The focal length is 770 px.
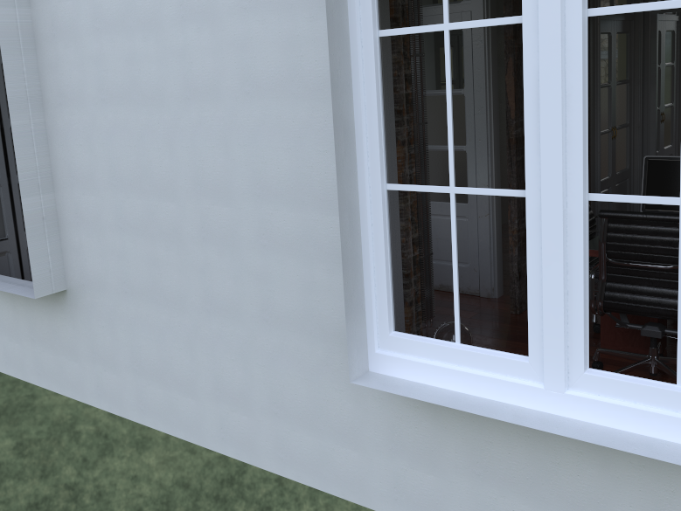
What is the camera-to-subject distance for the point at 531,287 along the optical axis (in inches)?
100

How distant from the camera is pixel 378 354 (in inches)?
117

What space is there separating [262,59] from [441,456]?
5.74 ft

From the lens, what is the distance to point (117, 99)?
3.80 m

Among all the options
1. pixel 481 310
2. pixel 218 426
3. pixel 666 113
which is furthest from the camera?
pixel 666 113

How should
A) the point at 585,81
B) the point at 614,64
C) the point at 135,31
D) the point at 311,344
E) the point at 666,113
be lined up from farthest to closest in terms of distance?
the point at 666,113 → the point at 614,64 → the point at 135,31 → the point at 311,344 → the point at 585,81

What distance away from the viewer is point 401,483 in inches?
128

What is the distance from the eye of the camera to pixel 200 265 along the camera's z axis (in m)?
3.70

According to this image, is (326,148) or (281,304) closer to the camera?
(326,148)

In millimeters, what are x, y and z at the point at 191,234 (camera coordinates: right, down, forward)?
(-717, -100, 3688)

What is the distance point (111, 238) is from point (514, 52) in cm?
296

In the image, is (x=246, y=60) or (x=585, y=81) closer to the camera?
(x=585, y=81)

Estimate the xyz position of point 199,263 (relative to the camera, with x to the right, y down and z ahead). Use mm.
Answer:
(-675, 38, 3695)

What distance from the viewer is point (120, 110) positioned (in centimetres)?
380

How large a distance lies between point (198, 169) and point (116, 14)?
887 mm

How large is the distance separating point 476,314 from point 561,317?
3272 mm

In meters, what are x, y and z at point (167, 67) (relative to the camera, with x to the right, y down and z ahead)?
(-0.80, -0.87, 3.53)

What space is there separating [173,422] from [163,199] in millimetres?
1204

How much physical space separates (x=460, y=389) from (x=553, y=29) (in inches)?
49.8

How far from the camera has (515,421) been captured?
2.56 m

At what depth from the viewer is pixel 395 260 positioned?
4.48m

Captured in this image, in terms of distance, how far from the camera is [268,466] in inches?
146

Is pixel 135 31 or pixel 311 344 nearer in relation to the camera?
pixel 311 344
